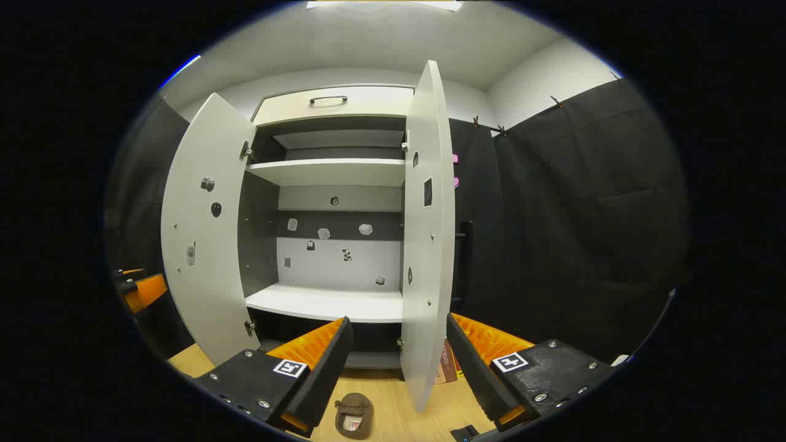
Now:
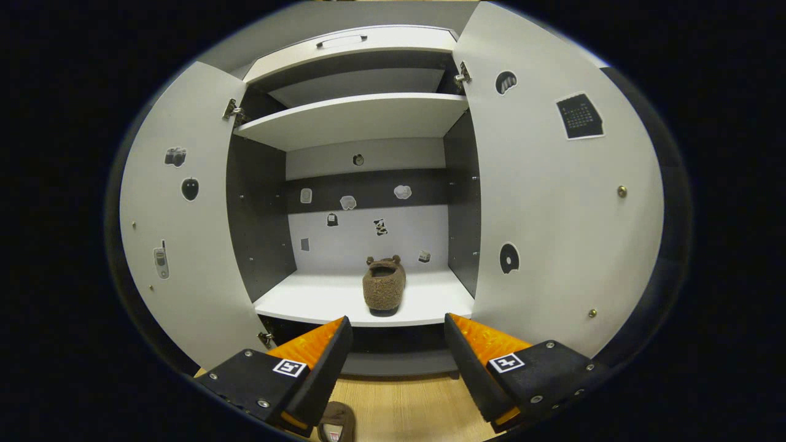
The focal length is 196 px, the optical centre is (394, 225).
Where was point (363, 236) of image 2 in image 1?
[333, 261]
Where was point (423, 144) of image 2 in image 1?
[384, 192]
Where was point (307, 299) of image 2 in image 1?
[289, 300]
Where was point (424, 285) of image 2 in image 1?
[379, 300]
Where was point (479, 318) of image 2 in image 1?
[407, 314]
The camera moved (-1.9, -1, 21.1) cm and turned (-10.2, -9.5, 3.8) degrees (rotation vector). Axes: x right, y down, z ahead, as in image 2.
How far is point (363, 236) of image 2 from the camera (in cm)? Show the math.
Match in image 1: (333, 261)
Lens distortion: small
Corrected for the turn = (333, 261) rotated by (10.2, 9.5, -3.8) degrees = (369, 228)
Shift in y = 228 - 236 = -8 px, too small to triangulate
Estimated depth ≈ 61.0 cm
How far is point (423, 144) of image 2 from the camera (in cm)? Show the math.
Match in image 1: (384, 192)
Lens distortion: too large to triangulate
Estimated depth ≈ 56.5 cm
